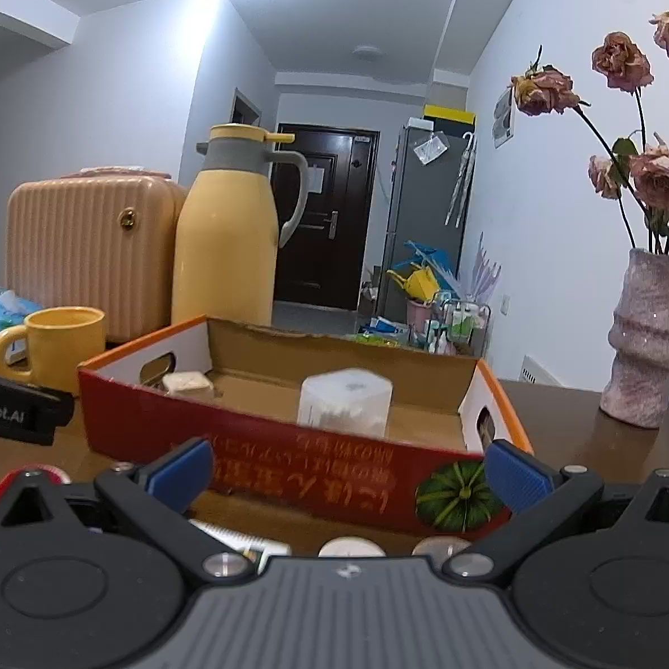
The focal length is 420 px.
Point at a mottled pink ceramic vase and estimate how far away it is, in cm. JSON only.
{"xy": [654, 329], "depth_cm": 44.8}
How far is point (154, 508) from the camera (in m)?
0.069
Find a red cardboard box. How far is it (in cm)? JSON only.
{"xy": [419, 482], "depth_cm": 24.6}
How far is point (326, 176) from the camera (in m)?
4.478
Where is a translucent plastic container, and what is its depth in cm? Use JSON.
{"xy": [347, 400], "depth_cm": 26.7}
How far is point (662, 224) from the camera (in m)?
0.410
